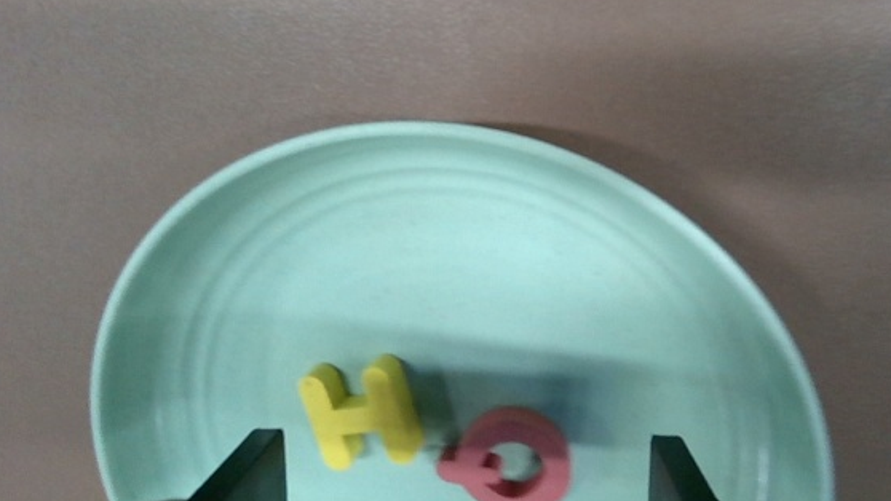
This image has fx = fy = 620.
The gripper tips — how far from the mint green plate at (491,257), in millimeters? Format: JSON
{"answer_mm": 56}
